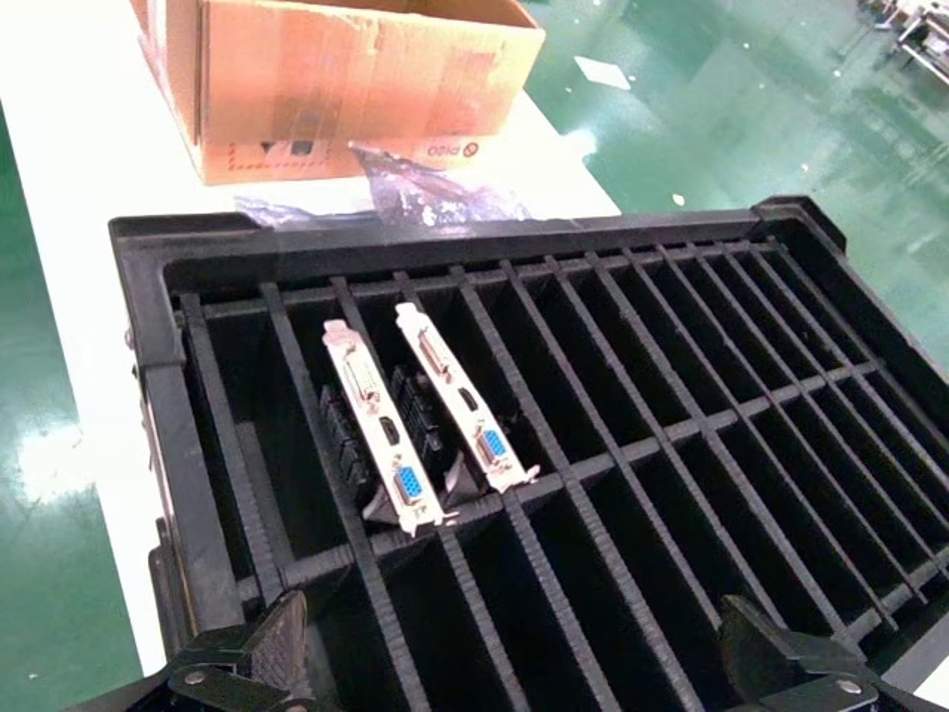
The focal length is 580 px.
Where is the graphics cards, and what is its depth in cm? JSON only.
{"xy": [378, 430], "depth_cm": 25.2}
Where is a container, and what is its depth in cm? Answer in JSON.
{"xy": [149, 371], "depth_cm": 23.2}
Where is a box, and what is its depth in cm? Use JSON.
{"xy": [341, 74], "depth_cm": 47.1}
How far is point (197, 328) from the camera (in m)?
0.272
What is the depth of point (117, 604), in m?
0.830
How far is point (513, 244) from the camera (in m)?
0.375
